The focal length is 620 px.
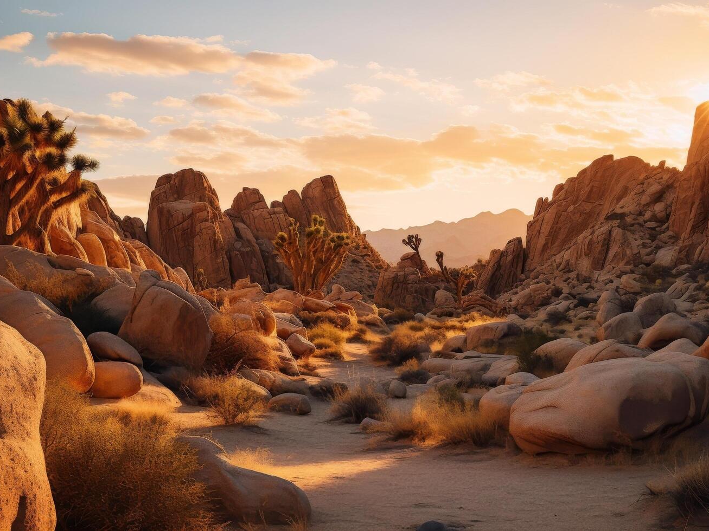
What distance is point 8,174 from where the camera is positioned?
22.1m

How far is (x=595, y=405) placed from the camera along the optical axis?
25.1 ft

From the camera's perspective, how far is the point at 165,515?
462 cm

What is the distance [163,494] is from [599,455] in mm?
5378

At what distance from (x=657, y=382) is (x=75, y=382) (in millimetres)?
8587

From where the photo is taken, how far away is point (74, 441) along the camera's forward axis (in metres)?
5.03

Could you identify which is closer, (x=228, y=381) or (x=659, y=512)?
(x=659, y=512)

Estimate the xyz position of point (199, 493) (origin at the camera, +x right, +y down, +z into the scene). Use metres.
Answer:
(-1.24, 1.85, 5.15)

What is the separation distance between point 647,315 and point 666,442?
44.7 feet

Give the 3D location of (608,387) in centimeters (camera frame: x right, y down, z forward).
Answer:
(323, 155, 772)

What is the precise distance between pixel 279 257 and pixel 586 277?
34.3 metres

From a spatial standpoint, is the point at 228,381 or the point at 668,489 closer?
the point at 668,489

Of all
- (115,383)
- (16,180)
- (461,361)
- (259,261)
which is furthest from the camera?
(259,261)

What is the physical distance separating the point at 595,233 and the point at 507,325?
27103mm

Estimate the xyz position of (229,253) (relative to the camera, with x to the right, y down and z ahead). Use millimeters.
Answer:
(-12558, -1231, 64039)

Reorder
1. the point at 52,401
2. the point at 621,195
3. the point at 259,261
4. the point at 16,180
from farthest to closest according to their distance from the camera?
the point at 259,261 → the point at 621,195 → the point at 16,180 → the point at 52,401

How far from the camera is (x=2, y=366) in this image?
4000 millimetres

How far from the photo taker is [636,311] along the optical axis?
65.9ft

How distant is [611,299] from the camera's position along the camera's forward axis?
2621 centimetres

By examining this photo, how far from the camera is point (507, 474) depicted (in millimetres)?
7642

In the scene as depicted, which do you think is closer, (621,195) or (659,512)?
(659,512)

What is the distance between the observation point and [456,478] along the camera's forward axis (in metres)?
7.58

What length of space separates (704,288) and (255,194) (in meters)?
55.3
